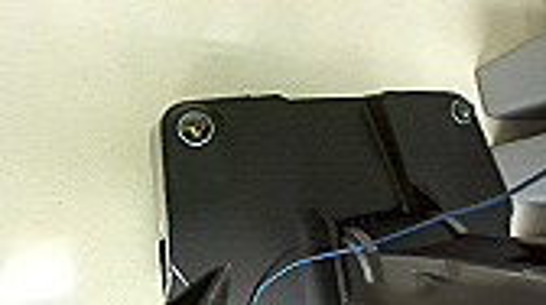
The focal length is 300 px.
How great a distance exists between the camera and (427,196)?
1.729 feet

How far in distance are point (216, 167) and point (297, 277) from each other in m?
0.199

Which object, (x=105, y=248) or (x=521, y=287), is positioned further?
(x=105, y=248)

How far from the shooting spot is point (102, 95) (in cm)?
70.7

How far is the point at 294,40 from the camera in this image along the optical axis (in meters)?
0.886

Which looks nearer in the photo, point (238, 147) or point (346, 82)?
point (238, 147)

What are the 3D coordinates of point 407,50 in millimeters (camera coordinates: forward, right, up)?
(1001, 459, 348)

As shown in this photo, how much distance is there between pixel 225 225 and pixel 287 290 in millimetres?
125

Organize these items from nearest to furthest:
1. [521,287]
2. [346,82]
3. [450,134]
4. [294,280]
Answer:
1. [521,287]
2. [294,280]
3. [450,134]
4. [346,82]

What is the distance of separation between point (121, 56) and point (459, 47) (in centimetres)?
108.4

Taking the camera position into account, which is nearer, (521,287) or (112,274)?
(521,287)

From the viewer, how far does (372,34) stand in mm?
963

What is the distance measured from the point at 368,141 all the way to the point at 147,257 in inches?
21.27

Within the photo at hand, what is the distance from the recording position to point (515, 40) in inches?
44.27

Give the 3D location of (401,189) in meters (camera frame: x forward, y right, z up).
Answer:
(0.540, 0.236, -0.069)

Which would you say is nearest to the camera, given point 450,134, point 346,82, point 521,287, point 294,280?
point 521,287

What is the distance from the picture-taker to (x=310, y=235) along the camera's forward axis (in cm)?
43.5

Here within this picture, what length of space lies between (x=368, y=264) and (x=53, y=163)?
68.2 centimetres

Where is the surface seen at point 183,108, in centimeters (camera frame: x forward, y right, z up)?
(45.4, -13.7, 6.8)

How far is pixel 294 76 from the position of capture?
86.1cm

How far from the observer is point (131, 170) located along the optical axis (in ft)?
2.260

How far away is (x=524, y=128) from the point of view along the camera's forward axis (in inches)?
41.36

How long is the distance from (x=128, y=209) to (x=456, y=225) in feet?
2.111
